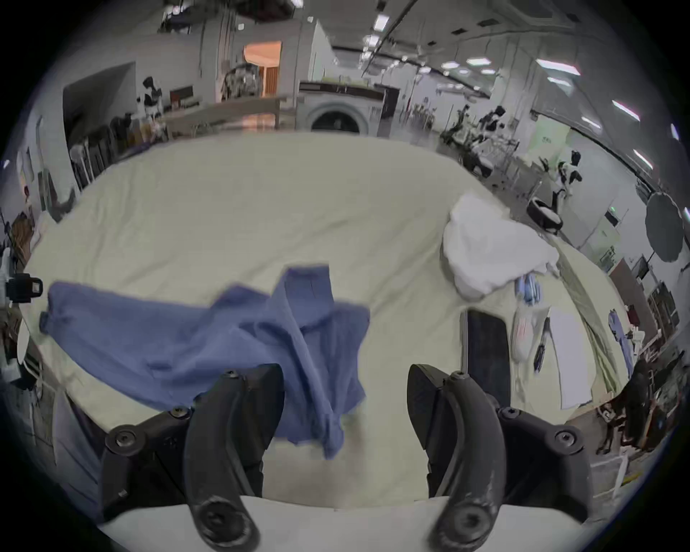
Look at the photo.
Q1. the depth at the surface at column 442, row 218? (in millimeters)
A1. Around 404 mm.

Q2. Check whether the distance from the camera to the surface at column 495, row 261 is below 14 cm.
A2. no

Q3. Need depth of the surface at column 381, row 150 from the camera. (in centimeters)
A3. It's about 67.6 cm away.

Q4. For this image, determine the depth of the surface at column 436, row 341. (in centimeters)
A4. 22.7 cm.

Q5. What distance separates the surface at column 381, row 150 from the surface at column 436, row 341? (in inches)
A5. About 28.2 in apart.

